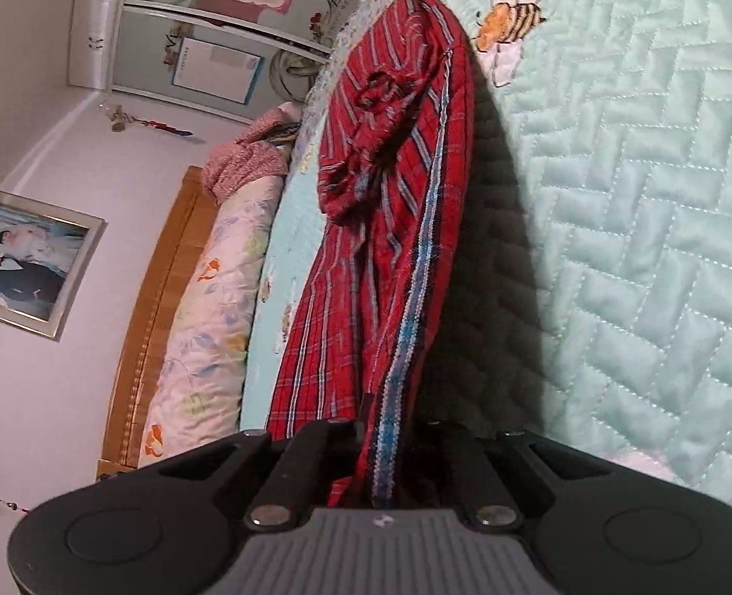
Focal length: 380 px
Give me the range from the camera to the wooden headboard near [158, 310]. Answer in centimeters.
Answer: The depth of the wooden headboard near [158, 310] is 153.9cm.
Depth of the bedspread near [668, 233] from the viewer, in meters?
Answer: The camera is separated from the bedspread near [668, 233] by 0.105m.
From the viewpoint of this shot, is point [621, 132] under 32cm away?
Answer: Yes.
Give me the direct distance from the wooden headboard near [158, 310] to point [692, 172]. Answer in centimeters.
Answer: Measured point to point, the wooden headboard near [158, 310] and point [692, 172] are 178.4cm apart.
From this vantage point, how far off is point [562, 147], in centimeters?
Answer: From the viewpoint of this photo, point [562, 147] is 16.9cm away.
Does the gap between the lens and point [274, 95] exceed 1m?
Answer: Yes.
